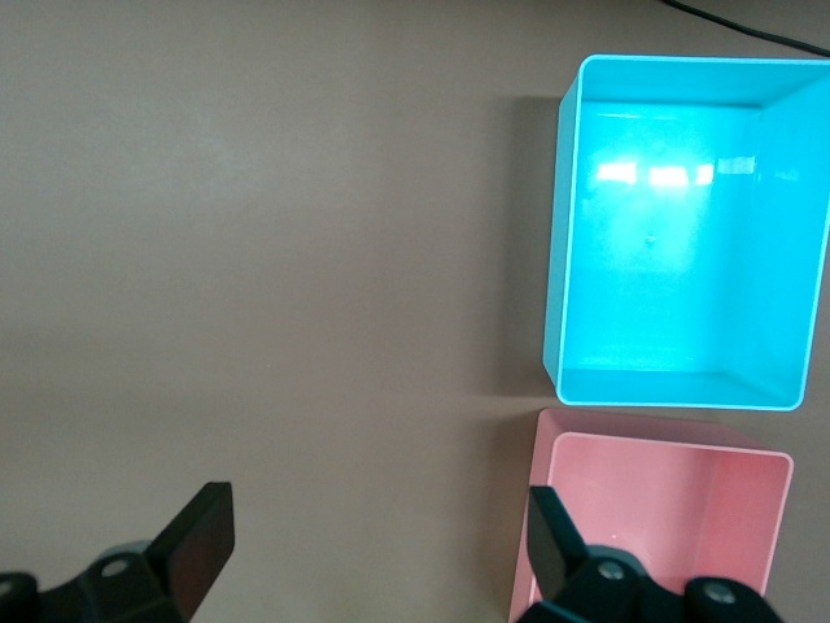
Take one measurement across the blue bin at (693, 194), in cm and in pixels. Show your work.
Real size ~ 31.5 cm
Edge pixels: (683, 406), (692, 58)
Size in pixels = sqrt((692 - 683)**2 + (406 - 58)**2) = 348 px
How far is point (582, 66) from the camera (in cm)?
44.0
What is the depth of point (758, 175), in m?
0.539
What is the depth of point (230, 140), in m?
0.542
